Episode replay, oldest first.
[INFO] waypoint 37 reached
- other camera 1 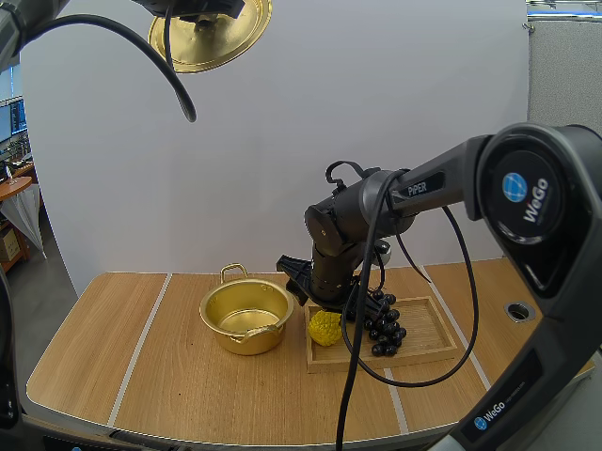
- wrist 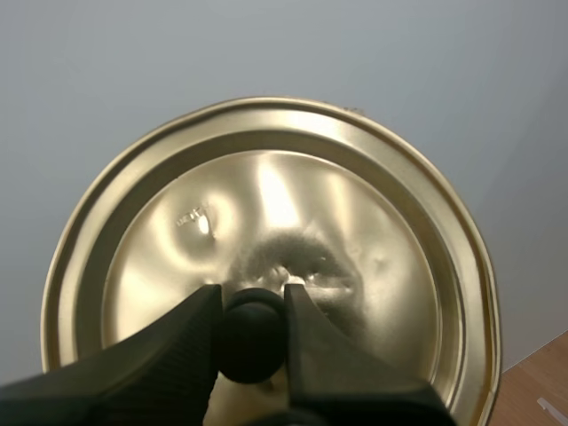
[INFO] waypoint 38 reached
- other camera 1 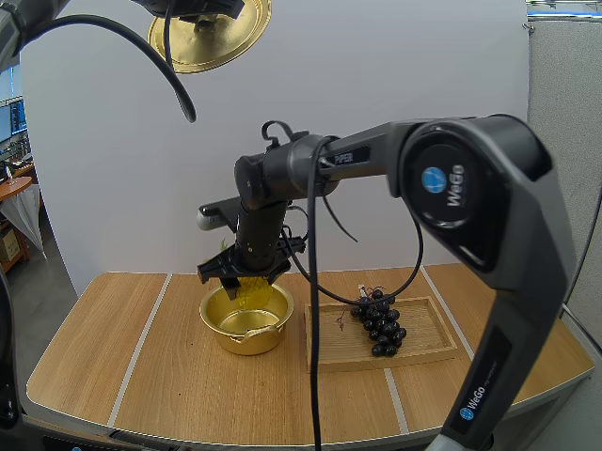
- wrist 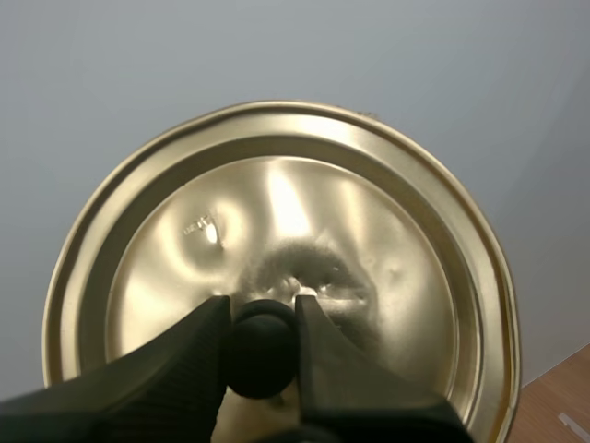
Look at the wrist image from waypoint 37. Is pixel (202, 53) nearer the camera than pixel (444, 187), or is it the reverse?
pixel (444, 187)

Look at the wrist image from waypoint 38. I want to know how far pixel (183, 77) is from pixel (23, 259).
about 20.2 cm

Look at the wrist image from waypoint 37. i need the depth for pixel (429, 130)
about 37.4 cm

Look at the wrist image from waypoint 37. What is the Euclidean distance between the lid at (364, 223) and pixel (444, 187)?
about 3.2 cm

